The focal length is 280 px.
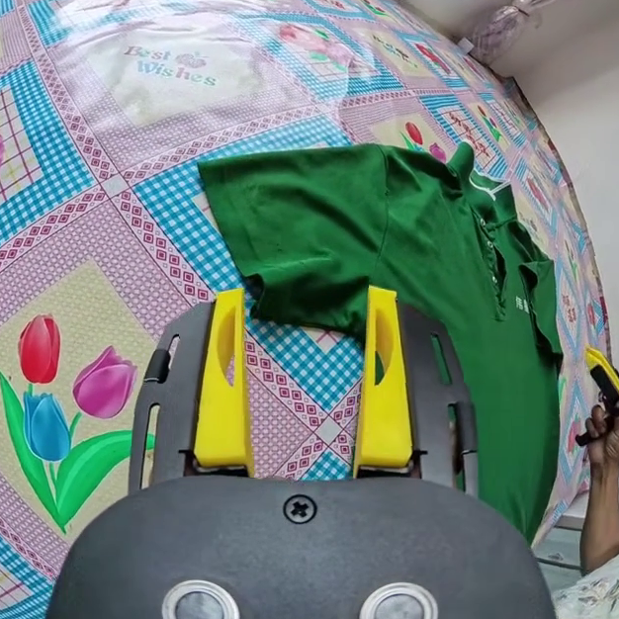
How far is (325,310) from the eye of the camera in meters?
0.239

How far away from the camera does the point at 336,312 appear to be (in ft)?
0.799

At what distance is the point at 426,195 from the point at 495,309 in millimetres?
206

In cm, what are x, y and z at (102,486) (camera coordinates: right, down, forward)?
(-14.5, 12.6, 13.9)

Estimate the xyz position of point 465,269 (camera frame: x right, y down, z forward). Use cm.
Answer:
(21.8, -5.4, 35.0)

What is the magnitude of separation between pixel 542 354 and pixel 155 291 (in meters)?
0.645

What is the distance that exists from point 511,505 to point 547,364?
0.291 metres

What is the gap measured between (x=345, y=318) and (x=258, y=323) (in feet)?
0.254

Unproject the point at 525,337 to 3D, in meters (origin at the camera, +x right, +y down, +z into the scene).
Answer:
(0.394, 0.056, 0.415)

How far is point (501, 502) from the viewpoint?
0.310 meters

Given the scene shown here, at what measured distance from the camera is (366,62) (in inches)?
15.16

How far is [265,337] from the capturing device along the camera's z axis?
0.216m

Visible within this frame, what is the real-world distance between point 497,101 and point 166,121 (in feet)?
4.348

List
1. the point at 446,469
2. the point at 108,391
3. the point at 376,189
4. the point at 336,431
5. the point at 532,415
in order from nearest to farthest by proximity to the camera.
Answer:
1. the point at 446,469
2. the point at 108,391
3. the point at 336,431
4. the point at 376,189
5. the point at 532,415

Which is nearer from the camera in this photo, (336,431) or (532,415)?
(336,431)

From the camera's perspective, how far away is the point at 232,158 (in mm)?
226

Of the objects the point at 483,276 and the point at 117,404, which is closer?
the point at 117,404

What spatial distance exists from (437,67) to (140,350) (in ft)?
3.174

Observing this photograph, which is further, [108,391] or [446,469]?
[108,391]

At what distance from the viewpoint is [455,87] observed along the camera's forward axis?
1.900ft

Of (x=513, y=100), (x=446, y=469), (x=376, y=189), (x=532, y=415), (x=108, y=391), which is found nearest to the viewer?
(x=446, y=469)

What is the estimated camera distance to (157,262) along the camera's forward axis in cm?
19.1

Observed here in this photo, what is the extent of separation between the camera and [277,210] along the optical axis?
24.2 cm
